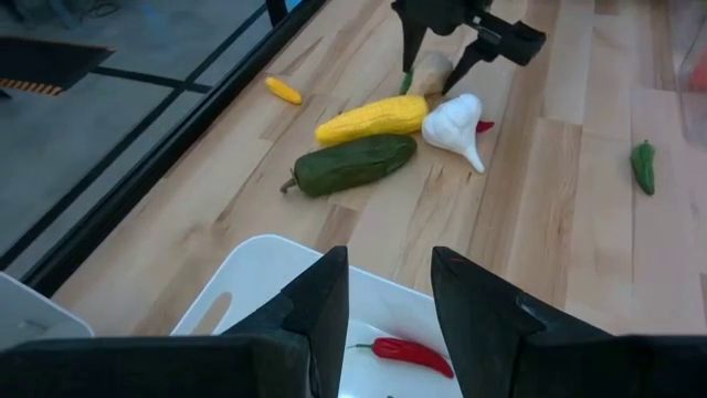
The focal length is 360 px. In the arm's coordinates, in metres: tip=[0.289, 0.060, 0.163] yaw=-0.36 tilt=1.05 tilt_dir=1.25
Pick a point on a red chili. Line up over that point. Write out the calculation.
Red chili: at (391, 348)
Going straight down, the gripper lands at: (393, 393)
Gap right in the picture ≈ 0.000 m
Gap up in the picture ≈ 0.026 m
Picture right, in the arm's axes = (cos(yaw), sin(yaw)) = (cos(-0.36), sin(-0.36)) = (0.936, -0.352)
Picture up, in the arm's axes = (-sin(yaw), cos(yaw)) = (0.352, 0.936)
Move = gap right · picture right + gap up · picture up = 0.000 · (0.936, -0.352) + 0.026 · (0.352, 0.936) = (0.009, 0.024) m
Target = tip + move = (0.289, 0.060) + (0.009, 0.024) = (0.298, 0.084) m
Distance to move = √(0.009² + 0.024²) = 0.026 m
Lined up already (within 0.02 m)? 0.026 ≥ 0.02, so no
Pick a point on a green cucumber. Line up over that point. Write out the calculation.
Green cucumber: at (345, 166)
Going straight down, the gripper lands at: (393, 393)
Gap right in the picture ≈ -0.032 m
Gap up in the picture ≈ 0.185 m
Picture right, in the arm's axes = (cos(yaw), sin(yaw)) = (cos(-0.36), sin(-0.36)) = (0.936, -0.352)
Picture up, in the arm's axes = (-sin(yaw), cos(yaw)) = (0.352, 0.936)
Move = gap right · picture right + gap up · picture up = -0.032 · (0.936, -0.352) + 0.185 · (0.352, 0.936) = (0.035, 0.184) m
Target = tip + move = (0.289, 0.060) + (0.035, 0.184) = (0.324, 0.244) m
Distance to move = √(0.035² + 0.184²) = 0.187 m
Lined up already (within 0.02 m)? 0.187 ≥ 0.02, so no
